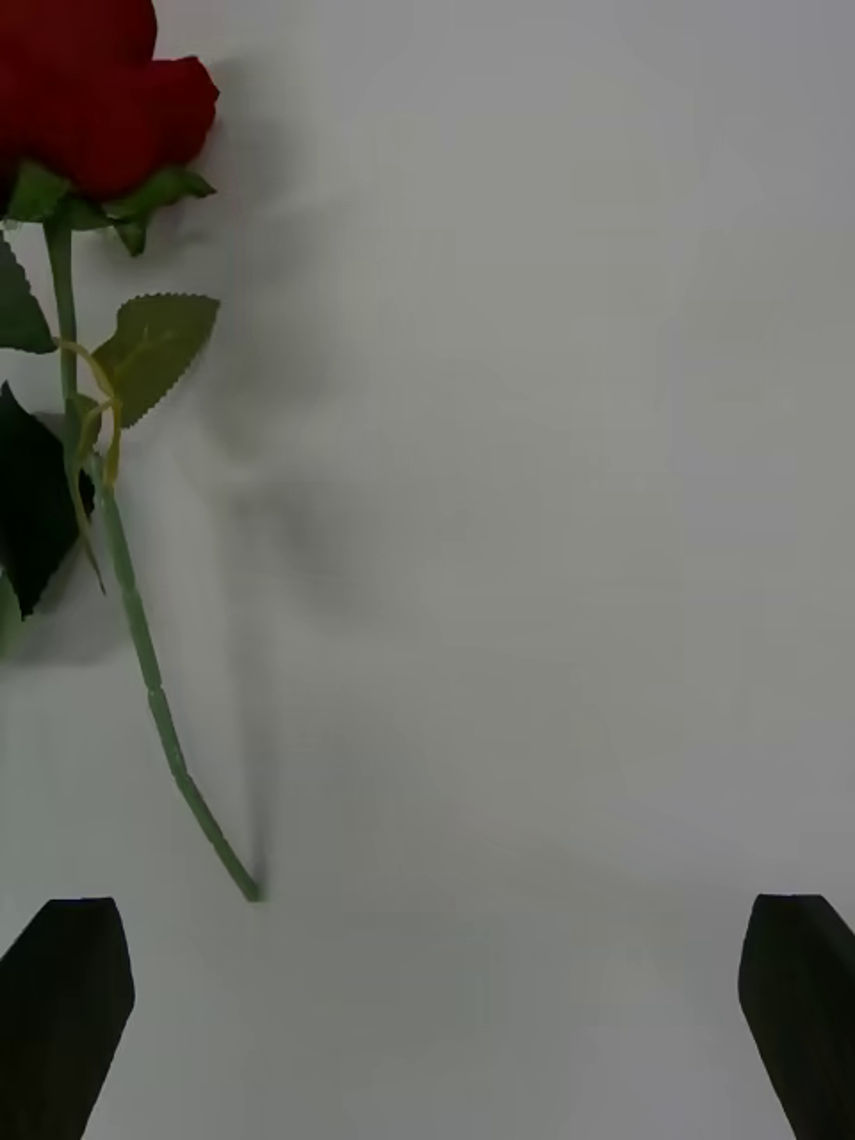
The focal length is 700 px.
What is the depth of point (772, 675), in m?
0.189
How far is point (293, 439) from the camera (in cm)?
23.9
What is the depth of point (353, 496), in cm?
23.3
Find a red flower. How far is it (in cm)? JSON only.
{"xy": [84, 93], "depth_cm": 18.6}
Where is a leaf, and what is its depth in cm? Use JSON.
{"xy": [150, 346], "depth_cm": 22.9}
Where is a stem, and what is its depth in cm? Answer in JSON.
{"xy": [66, 326], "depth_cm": 26.2}
